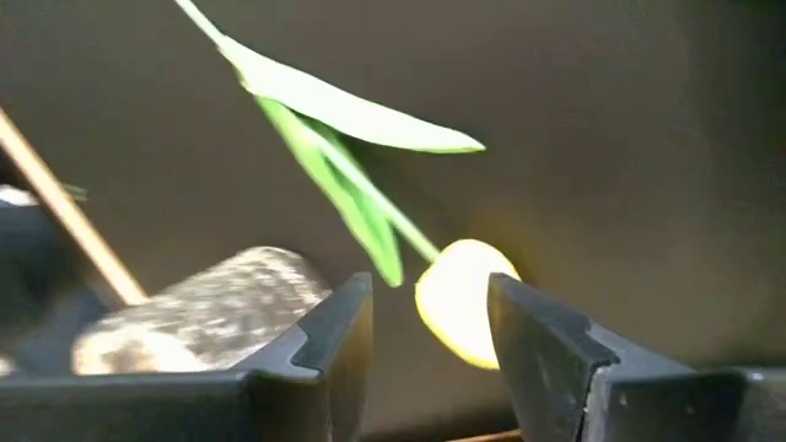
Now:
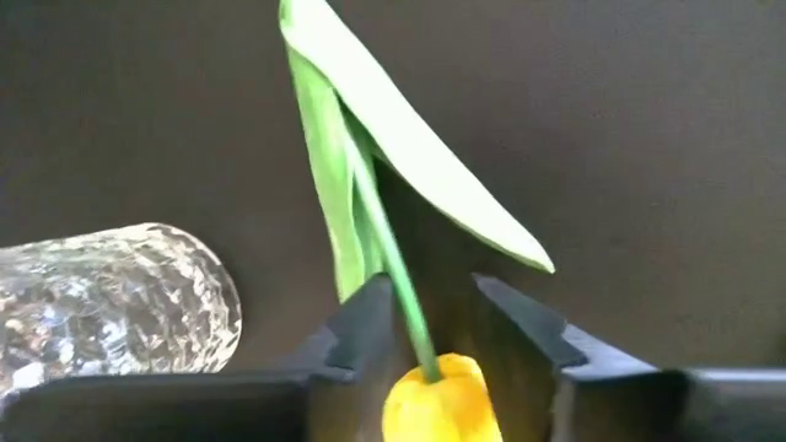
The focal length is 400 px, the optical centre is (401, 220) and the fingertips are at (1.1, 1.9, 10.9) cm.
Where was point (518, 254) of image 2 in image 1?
[449, 149]
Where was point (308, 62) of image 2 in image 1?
[265, 97]
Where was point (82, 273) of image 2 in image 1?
[227, 297]
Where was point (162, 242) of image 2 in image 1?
[269, 260]
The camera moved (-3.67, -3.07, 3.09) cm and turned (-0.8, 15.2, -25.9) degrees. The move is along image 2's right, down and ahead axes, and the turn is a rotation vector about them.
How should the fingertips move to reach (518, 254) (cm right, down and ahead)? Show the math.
Same point in image 1: (449, 149)
Lens distortion: small
Corrected for the turn = (449, 149) rotated by (0.8, -15.2, 25.9) degrees = (373, 148)
Parallax in x = 373 - 518 = -145 px
Pixels from centre = 373 - 401 = -28 px
Depth = (focal length * move right - pixels from centre * move ahead) / parallax = (400 * (-3.67) - (-28) * 3.09) / (-145) = (-1468 - (-86.52)) / (-145) = -1381.48 / (-145) = 9.5 cm
Right of the camera = (x - centre x) * depth / focal length = (518 - 401) * 9.5 / 400 = 2.8 cm
Down from the camera = (y - centre y) * depth / focal length = (254 - 220) * 9.5 / 400 = 0.8 cm
Offset = (right, down, depth) - fingertips = (2.8, 0.8, 9.5) - (1.1, 1.9, 10.9) = (1.7, -1.1, -1.4) cm
Is that point where the fingertips would close? maybe
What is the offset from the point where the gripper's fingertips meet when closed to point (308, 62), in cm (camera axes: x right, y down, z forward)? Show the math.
Same point in image 1: (265, 97)
Lens distortion: small
Corrected for the turn = (265, 97) rotated by (0.8, -15.2, 25.9) degrees = (217, -2)
Parallax in x = 217 - 308 = -91 px
Pixels from centre = 217 - 401 = -184 px
Depth = (focal length * move right - pixels from centre * move ahead) / parallax = (400 * (-3.67) - (-184) * 3.09) / (-91) = (-1468 - (-568.56)) / (-91) = -899.44 / (-91) = 9.9 cm
Right of the camera = (x - centre x) * depth / focal length = (308 - 401) * 9.9 / 400 = -2.3 cm
Down from the camera = (y - centre y) * depth / focal length = (62 - 220) * 9.9 / 400 = -3.9 cm
Offset = (right, down, depth) - fingertips = (-2.3, -3.9, 9.9) - (1.1, 1.9, 10.9) = (-3.4, -5.8, -1.0) cm
Is that point where the fingertips would close? no
